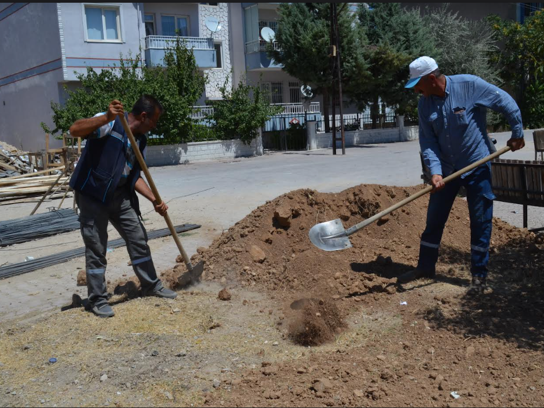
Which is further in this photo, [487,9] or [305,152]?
[487,9]

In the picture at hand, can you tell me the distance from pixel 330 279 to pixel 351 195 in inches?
66.7

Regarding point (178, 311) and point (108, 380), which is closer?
point (108, 380)

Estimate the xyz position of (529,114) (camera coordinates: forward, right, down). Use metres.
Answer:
(32.01, 15.47, -5.40)

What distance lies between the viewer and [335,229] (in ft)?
16.8

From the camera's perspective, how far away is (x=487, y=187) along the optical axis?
4678 mm

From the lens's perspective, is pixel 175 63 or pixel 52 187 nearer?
pixel 52 187

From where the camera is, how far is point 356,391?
3.13 metres

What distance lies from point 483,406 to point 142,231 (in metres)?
3.24

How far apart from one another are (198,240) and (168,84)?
1321 centimetres

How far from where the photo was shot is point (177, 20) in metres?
28.1

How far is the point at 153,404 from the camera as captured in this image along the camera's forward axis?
10.3 feet

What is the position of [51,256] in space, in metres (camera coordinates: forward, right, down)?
(7.35, -2.99, 0.72)

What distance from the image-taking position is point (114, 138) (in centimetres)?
458

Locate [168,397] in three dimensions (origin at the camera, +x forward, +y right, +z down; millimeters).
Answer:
(3203, -616, 1154)

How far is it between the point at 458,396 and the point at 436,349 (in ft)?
1.95

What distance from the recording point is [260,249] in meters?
5.82

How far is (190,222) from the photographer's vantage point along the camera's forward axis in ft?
29.9

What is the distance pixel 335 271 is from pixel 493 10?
38778mm

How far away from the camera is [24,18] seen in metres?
26.2

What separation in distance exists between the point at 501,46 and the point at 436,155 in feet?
116

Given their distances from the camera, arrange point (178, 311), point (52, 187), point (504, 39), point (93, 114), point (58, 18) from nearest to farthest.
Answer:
point (178, 311)
point (52, 187)
point (93, 114)
point (58, 18)
point (504, 39)

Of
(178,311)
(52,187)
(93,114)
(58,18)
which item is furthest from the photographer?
(58,18)
